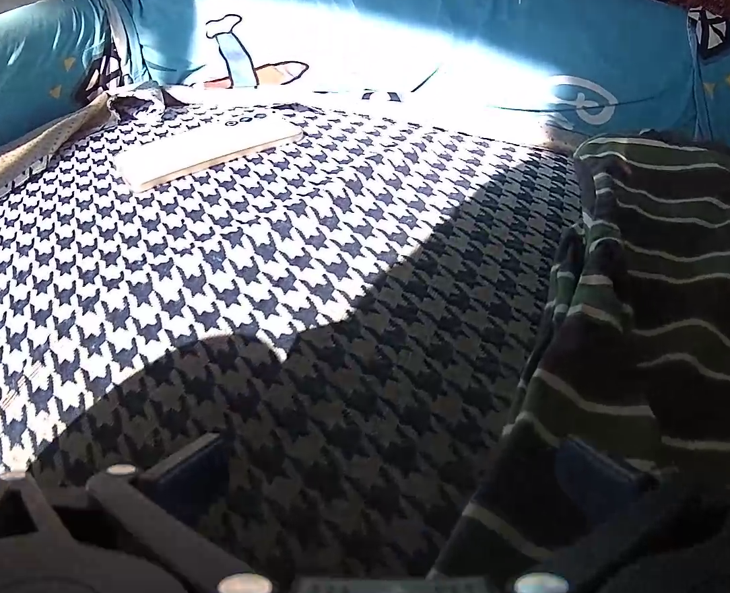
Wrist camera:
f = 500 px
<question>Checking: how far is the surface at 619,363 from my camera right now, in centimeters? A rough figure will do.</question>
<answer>23 cm.</answer>
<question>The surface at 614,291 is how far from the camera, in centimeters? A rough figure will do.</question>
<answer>26 cm.</answer>
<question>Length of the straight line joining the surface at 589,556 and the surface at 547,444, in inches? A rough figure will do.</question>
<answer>6 in.</answer>
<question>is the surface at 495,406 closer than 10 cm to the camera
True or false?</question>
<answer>False.</answer>
